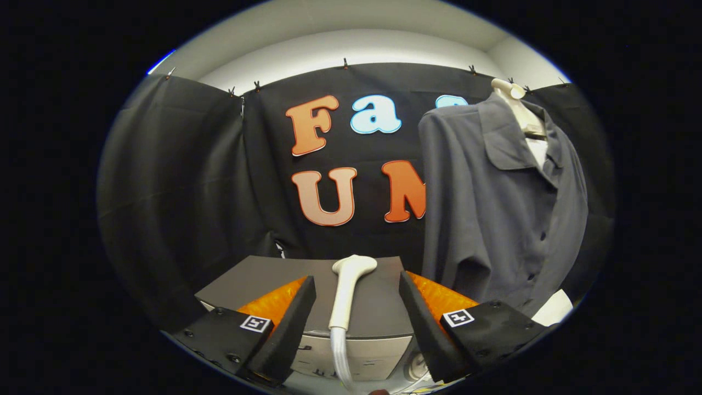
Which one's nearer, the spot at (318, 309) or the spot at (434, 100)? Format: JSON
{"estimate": "spot at (318, 309)"}
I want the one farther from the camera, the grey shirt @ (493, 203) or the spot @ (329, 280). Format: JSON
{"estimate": "spot @ (329, 280)"}
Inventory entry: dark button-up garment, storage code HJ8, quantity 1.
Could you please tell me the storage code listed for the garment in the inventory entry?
HJ8
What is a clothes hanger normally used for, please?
Hanging up clothes
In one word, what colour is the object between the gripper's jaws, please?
White
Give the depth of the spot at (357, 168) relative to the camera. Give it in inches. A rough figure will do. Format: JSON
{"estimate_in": 34}
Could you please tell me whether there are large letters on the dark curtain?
Yes, there are.
